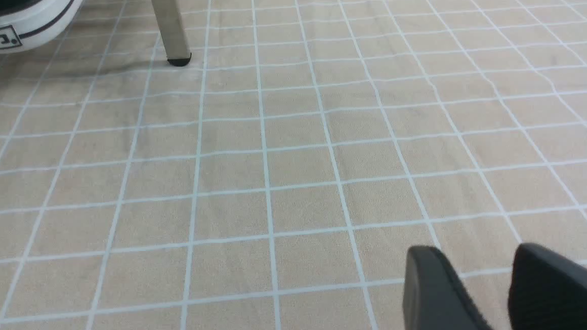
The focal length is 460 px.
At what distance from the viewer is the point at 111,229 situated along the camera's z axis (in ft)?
0.935

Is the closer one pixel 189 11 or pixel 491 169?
pixel 491 169

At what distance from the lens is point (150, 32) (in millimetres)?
478

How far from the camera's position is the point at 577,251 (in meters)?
0.267

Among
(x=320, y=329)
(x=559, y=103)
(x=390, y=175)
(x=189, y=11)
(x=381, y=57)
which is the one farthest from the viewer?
(x=189, y=11)

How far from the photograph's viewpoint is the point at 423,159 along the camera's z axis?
32.8 centimetres

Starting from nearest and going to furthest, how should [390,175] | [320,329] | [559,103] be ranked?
[320,329] < [390,175] < [559,103]

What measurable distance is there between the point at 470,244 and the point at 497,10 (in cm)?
33.1

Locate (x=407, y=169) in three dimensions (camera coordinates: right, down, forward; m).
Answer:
(0.079, 0.003, 0.321)

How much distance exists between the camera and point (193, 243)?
276mm

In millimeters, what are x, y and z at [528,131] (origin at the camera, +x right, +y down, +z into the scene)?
(177, -25, 349)

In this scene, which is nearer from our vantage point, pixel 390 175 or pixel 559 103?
pixel 390 175

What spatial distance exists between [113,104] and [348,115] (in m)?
0.195

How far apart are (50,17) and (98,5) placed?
0.241 metres

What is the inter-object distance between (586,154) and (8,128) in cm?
43.2

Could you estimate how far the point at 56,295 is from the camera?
0.251 meters

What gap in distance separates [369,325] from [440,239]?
0.242 feet

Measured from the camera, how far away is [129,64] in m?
0.431

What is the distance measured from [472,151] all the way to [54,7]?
30.8 cm

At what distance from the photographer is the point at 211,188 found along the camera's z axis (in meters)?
0.311

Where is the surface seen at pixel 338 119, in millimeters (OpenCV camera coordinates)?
(36, -36, 365)

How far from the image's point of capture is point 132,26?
0.488 metres

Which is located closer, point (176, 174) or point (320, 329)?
point (320, 329)
